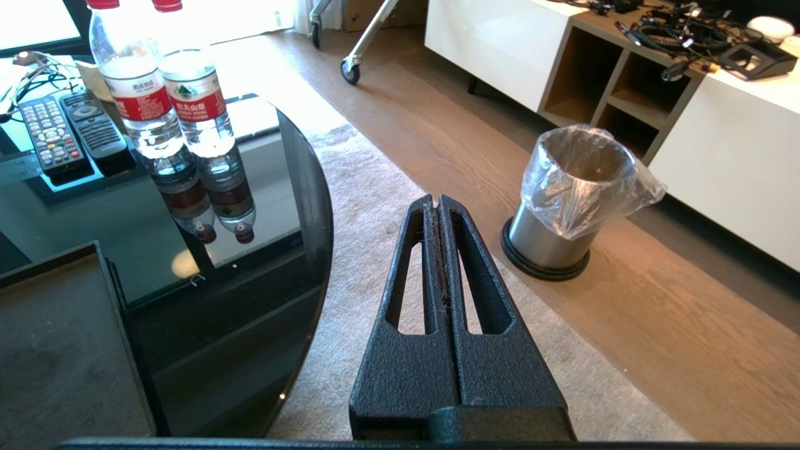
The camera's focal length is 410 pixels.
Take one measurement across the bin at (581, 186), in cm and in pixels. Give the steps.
True span ≈ 36.8 cm
Edges: (509, 259), (623, 145)
Span in pixels = √((623 − 509)² + (259 − 145)²) = 161 px
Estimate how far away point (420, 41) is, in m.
1.940
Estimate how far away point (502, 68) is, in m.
1.403
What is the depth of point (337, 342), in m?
0.871
